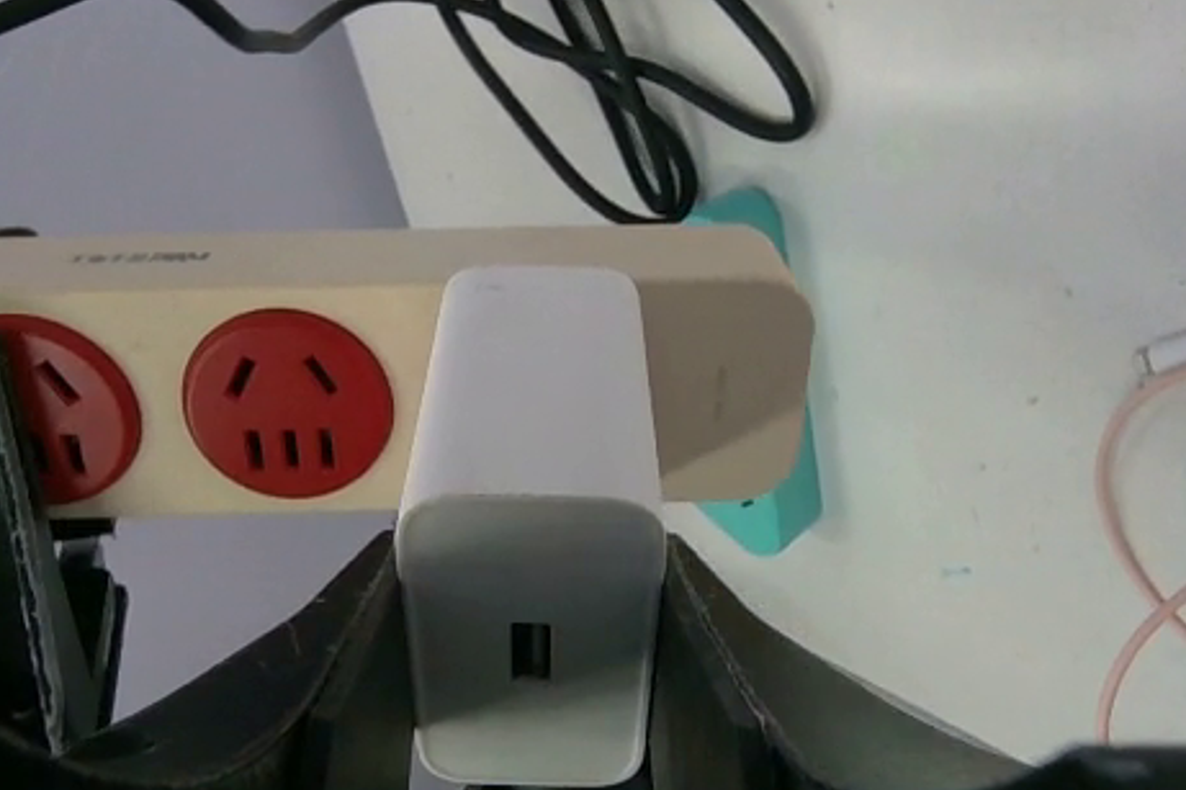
Laying a cloth over one half of the frame, left or right, which half leaves the strip uncovered?
=> right
If the image were flipped only top to bottom, which side of the white plug would the strip be on, right or left?
=> left
If this were one lens of a stereo pair, which would show the larger disparity between left and right images: the white plug or the strip?
=> the white plug
If the camera's view of one object were obstructed by the other after lining them up, which would be doing the obstructing, the strip or the white plug?
=> the white plug
